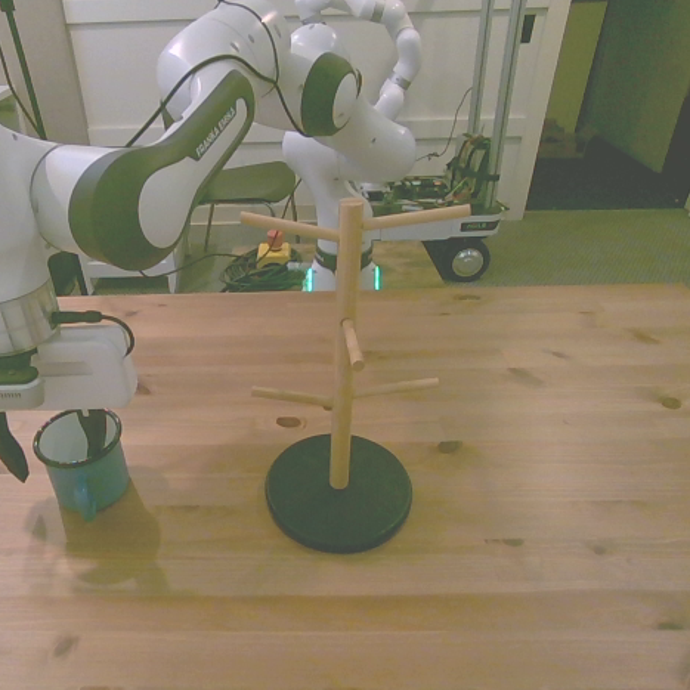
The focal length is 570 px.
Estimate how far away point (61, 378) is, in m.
0.520
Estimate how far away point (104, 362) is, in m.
0.508
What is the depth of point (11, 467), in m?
0.588
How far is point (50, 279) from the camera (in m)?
0.500
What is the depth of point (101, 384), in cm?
52.0
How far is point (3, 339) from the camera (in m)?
0.474
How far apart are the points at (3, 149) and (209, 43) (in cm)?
26.2
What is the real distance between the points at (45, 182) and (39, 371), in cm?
16.8
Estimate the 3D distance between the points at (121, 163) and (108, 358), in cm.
16.8
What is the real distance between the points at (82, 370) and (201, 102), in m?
0.268
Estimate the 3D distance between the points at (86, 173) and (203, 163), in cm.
10.9
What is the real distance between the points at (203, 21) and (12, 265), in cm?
34.7
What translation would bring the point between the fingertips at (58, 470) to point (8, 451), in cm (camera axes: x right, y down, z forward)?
-4.3, -2.5, -2.2
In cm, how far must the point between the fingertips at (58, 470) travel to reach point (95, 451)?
6.3
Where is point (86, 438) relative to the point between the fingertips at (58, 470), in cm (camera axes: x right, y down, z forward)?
4.2, -4.1, -3.9
